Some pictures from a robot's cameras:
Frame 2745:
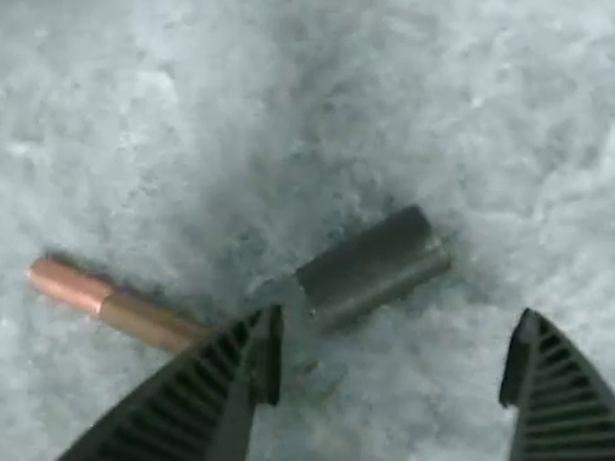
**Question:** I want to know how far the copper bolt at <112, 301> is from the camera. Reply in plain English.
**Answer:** Roughly 166 mm.

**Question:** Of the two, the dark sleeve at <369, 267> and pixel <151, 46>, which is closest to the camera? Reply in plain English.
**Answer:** The dark sleeve at <369, 267> is closest.

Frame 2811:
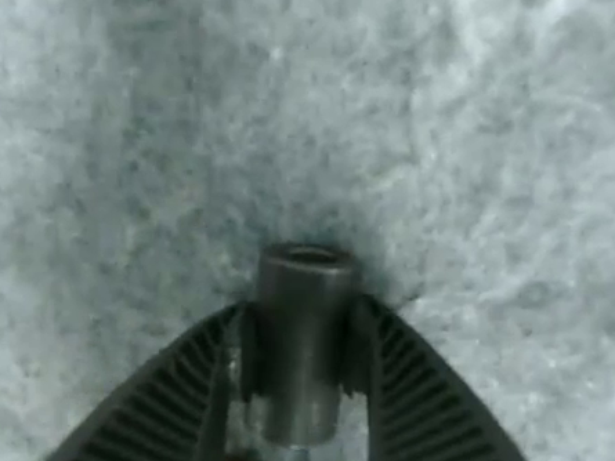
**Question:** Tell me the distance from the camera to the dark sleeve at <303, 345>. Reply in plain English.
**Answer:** The camera is 116 mm from the dark sleeve at <303, 345>.

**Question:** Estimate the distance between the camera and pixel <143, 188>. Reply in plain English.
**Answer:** I'd estimate 137 mm.

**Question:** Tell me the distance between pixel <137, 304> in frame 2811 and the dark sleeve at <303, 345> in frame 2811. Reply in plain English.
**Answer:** Looks like 47 mm.

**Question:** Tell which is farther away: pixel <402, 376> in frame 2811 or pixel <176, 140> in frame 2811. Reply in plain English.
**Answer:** The more distant is pixel <176, 140> in frame 2811.

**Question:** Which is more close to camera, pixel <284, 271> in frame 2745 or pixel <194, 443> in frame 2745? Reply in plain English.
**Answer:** Pixel <194, 443> in frame 2745, I think.

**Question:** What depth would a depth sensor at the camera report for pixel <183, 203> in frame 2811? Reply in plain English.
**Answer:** The camera is 136 mm from pixel <183, 203> in frame 2811.

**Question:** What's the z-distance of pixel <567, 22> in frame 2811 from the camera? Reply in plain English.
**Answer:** Close to 109 mm.

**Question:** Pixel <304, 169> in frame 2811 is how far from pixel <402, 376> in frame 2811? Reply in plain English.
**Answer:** They're about 48 mm apart.

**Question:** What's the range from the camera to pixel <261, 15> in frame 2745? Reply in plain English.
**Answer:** About 182 mm.

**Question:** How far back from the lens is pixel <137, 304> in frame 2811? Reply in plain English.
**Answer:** 144 mm or so.

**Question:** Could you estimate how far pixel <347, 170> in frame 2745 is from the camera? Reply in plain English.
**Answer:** The camera is 165 mm from pixel <347, 170> in frame 2745.

